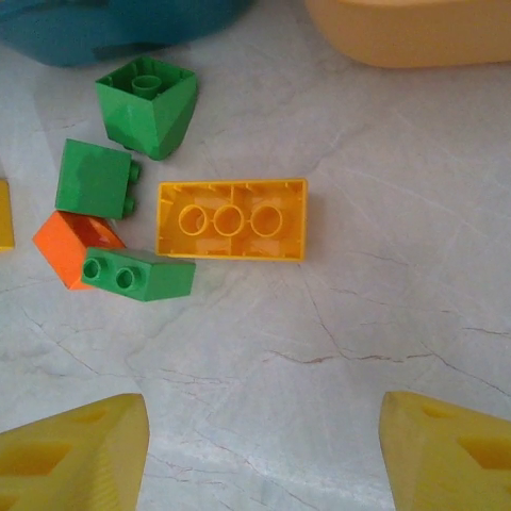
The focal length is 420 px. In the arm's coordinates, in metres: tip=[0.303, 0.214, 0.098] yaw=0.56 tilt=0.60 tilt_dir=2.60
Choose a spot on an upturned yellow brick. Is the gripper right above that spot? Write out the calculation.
Upturned yellow brick: at (231, 220)
Spot straight below the gripper: (322, 353)
Error right in the picture ≈ -0.034 m
Error up in the picture ≈ 0.055 m
Picture right, in the arm's axes = (cos(yaw), sin(yaw)) = (cos(0.56), sin(0.56)) = (0.847, 0.531)
Picture up, in the arm's axes = (-sin(yaw), cos(yaw)) = (-0.531, 0.847)
Move = error right × picture right + error up × picture up = -0.034 × (0.847, 0.531) + 0.055 × (-0.531, 0.847) = (-0.058, 0.029) m
Goal = tip + move = (0.303, 0.214) + (-0.058, 0.029) = (0.245, 0.243) m
Length of the move = √((-0.058)² + 0.029²) = 0.065 m
Lined up (within 0.02 m)? 0.065 ≥ 0.02, so no
